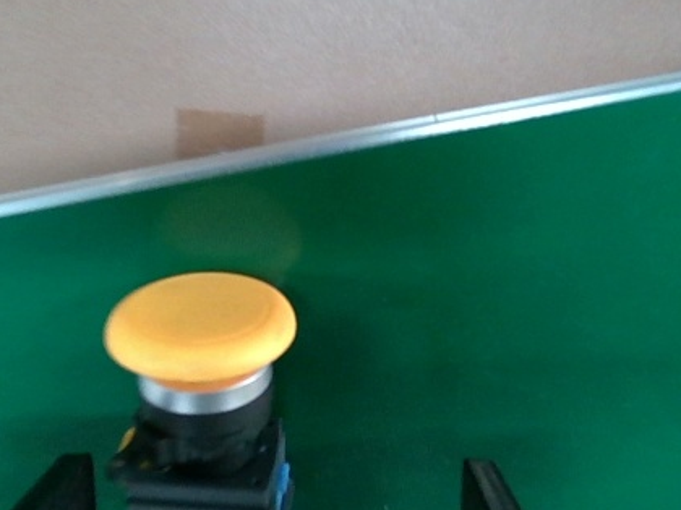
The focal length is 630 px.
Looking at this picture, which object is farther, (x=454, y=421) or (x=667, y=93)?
(x=454, y=421)

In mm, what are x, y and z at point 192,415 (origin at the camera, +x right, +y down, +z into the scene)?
(-31, 34, 132)

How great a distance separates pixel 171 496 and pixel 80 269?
2.20 inches

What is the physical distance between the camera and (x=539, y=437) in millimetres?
157

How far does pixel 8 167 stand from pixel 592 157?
182mm

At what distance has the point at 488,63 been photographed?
19.9 centimetres

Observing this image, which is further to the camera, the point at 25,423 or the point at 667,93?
the point at 25,423

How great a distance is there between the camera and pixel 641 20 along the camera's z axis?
0.20 meters

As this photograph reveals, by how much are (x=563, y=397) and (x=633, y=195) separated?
5.1 cm

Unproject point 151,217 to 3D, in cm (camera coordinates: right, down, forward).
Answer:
(-4.3, -0.9, 14.2)

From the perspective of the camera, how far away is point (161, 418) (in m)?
0.13

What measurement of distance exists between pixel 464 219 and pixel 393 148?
0.90 inches

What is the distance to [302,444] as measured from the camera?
6.23 inches

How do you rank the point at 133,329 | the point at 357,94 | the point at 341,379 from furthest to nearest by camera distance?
the point at 357,94, the point at 341,379, the point at 133,329

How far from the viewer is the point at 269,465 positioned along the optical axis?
0.444 feet

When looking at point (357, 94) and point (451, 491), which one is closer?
point (451, 491)

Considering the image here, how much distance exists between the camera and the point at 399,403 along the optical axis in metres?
0.15

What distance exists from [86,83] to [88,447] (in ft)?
0.38

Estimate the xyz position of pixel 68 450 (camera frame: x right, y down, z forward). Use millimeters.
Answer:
(-70, 51, 160)

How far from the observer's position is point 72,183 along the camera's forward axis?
210mm

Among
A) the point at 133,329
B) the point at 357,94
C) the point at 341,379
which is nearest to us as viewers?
the point at 133,329

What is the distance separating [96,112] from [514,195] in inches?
5.46

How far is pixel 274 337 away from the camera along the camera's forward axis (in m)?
0.14
